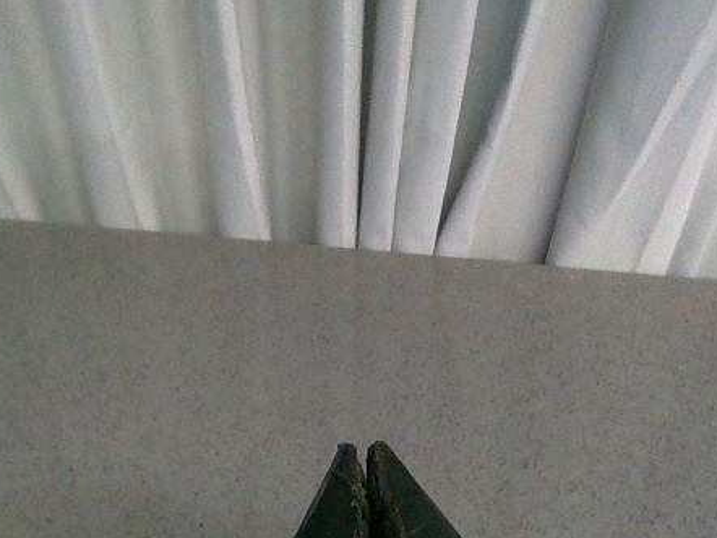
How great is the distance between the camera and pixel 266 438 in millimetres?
421

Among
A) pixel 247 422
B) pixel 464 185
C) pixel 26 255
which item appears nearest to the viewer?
pixel 247 422

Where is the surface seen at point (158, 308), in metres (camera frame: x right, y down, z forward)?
(-0.174, 0.034, 0.551)

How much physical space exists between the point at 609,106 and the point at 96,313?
44.9 cm

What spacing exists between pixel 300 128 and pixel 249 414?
0.280 m

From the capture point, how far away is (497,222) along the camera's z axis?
61.9 centimetres

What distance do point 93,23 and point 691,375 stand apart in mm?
561

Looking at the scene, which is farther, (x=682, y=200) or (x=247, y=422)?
(x=682, y=200)

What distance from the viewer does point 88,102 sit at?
0.593 m

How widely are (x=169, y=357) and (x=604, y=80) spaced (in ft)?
1.301

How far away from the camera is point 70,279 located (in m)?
0.590

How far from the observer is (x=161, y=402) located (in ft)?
1.466

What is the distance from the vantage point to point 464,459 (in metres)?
0.409

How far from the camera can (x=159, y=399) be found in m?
0.449

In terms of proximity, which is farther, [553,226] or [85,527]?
[553,226]

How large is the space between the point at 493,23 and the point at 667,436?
324mm

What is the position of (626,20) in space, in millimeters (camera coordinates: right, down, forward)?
(191, -177, 488)

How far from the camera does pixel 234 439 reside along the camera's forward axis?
1.371ft

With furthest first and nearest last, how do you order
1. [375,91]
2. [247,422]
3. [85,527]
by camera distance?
1. [375,91]
2. [247,422]
3. [85,527]

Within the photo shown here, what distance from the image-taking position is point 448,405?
0.453 m

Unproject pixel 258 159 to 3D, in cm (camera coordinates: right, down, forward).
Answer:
(-9.4, -10.2, 61.0)

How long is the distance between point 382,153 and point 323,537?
1.718ft

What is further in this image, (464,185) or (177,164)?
(177,164)
